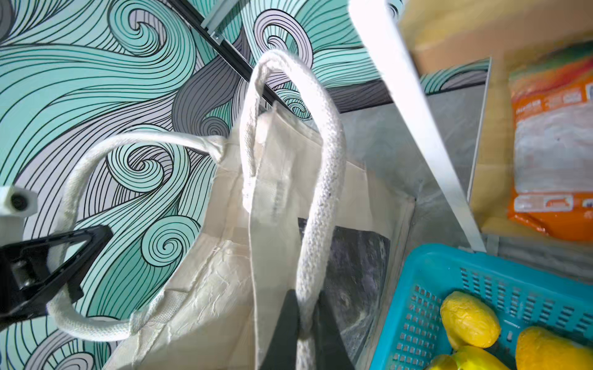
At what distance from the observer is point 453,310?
246 mm

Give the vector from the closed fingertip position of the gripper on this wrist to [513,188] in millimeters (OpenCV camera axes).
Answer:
(171, -45, 75)

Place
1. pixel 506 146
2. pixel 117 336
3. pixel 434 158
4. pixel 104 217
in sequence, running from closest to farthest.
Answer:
pixel 434 158 → pixel 506 146 → pixel 117 336 → pixel 104 217

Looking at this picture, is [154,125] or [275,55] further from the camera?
[154,125]

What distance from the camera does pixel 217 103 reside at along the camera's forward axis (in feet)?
2.114

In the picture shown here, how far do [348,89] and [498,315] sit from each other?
54.6 centimetres

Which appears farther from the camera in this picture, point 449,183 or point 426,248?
point 426,248

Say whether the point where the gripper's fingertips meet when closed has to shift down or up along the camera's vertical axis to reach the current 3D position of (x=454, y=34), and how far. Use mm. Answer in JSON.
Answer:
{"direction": "up", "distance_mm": 95}

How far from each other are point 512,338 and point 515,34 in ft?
1.077

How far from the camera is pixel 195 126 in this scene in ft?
1.992

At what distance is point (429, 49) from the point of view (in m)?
0.073

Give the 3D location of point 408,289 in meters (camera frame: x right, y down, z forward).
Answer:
(0.121, 0.117, 0.242)

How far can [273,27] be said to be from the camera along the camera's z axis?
53.1cm

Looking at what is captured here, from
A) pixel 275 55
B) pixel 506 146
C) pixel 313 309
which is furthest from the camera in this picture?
pixel 506 146

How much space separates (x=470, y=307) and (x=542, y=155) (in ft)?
0.568

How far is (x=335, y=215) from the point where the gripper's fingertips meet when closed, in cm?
3.9

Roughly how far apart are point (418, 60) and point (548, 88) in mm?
185

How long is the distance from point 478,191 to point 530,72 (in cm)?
11.0

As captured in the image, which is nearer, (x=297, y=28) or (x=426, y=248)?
(x=426, y=248)

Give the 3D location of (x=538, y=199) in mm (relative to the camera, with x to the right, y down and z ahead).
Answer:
(174, 12, 154)

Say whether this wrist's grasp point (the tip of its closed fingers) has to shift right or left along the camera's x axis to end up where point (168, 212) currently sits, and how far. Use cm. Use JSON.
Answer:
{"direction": "left", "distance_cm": 37.4}

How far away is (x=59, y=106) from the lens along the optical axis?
0.431 m

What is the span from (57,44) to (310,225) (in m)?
0.665

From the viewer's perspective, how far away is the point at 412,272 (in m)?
0.246

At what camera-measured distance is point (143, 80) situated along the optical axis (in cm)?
52.0

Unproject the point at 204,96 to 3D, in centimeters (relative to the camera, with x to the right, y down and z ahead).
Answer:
(-29.5, -23.8, 61.8)

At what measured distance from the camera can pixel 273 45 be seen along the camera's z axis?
1.894 feet
